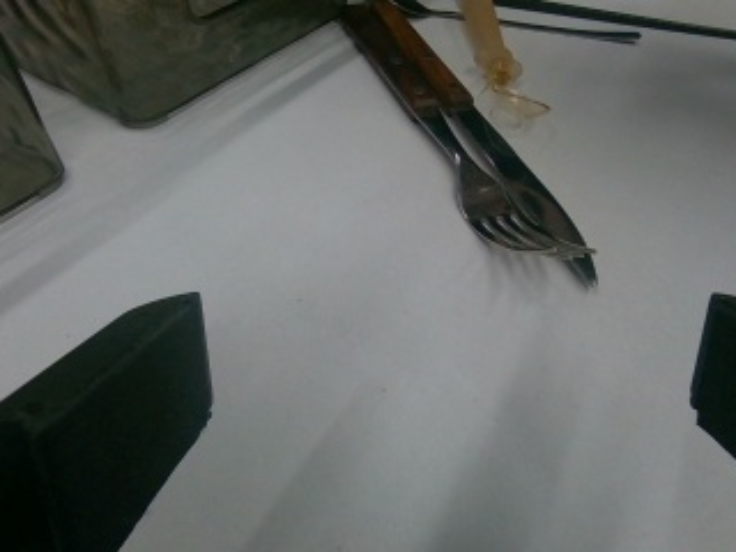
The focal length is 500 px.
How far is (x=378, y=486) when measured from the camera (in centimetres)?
12.7

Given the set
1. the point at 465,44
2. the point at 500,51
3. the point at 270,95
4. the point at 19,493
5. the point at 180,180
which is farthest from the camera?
the point at 465,44

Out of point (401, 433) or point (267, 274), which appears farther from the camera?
point (267, 274)

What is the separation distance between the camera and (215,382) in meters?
0.14

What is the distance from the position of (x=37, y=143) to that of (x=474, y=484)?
0.17 m

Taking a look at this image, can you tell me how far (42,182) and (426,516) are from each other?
0.17 m

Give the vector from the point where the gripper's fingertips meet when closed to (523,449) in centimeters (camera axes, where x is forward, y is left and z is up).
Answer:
(2.2, -2.5, -4.1)

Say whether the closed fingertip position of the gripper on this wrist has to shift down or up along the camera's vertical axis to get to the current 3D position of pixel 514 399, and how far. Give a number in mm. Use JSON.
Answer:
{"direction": "down", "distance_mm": 29}

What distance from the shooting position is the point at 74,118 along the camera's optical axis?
0.686 ft

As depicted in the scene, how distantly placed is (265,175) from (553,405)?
13.2 cm

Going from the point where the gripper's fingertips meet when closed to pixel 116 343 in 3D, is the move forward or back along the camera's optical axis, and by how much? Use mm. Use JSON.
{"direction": "back", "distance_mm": 45}

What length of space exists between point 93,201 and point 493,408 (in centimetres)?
15.2

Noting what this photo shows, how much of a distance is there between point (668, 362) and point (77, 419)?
164 millimetres

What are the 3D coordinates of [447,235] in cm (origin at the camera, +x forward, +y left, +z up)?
(18.4, -3.0, 1.5)

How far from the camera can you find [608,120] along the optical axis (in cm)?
24.4

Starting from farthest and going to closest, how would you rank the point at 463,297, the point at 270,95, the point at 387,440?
the point at 270,95 > the point at 463,297 > the point at 387,440

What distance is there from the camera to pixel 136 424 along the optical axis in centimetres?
6.6

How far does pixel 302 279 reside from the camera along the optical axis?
0.546ft

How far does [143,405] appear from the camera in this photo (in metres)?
0.07

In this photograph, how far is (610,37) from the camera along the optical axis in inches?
12.01

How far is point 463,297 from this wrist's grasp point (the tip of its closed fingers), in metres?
0.06

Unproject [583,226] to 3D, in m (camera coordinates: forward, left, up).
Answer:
(0.193, -0.086, 0.020)

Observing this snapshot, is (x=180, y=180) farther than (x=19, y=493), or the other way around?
(x=180, y=180)

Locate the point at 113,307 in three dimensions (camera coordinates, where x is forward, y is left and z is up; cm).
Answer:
(15.5, 7.6, -0.9)

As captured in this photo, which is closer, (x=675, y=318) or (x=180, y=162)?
(x=675, y=318)

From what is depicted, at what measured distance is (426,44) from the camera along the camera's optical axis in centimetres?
25.3

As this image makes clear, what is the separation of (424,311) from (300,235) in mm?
52
